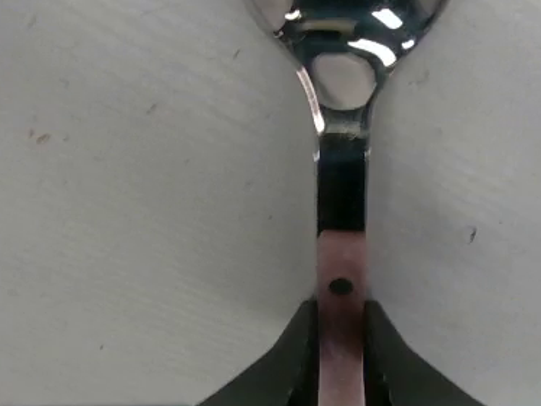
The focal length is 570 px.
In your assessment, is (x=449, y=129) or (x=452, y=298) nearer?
(x=449, y=129)

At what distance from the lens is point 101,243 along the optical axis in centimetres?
14.7

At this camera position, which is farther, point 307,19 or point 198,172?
point 198,172

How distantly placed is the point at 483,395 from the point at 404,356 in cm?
7.8

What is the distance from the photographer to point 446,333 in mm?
148

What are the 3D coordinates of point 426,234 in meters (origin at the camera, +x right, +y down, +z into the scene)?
(0.038, 0.008, 0.135)

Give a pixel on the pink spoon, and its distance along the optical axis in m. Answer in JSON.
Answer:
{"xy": [339, 252], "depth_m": 0.128}

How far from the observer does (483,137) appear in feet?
0.399

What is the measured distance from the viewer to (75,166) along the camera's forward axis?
0.138 meters

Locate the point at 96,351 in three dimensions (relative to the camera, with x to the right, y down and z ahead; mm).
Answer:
(-49, 42, 166)

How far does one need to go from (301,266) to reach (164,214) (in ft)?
0.117

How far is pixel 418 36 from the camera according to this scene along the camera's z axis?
108mm

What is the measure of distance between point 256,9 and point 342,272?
5.9 centimetres

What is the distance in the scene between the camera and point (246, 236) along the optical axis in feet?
0.464

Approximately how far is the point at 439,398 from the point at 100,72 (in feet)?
0.309

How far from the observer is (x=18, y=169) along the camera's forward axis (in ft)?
0.460

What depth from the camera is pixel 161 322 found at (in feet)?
0.519

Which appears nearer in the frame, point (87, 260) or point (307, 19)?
point (307, 19)
